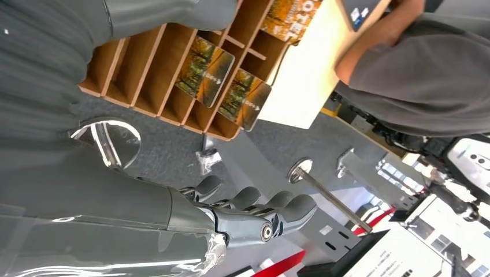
1. Tell me the distance from the camera to pixel x=387, y=233. Give it in cm. Number only.
110.4
2. Need depth of pixel x=382, y=38 from the camera. Give it in cm. Number only.
58.7
3. 140 cm — is pixel x=440, y=94 closer than that to the camera?
Yes
4. What's the depth to the person @ x=416, y=75 in cm? Number only.
56.4
5. What is the true 3D distance from the person @ x=416, y=75 to pixel x=440, y=94 in cm? Number only.
6.8
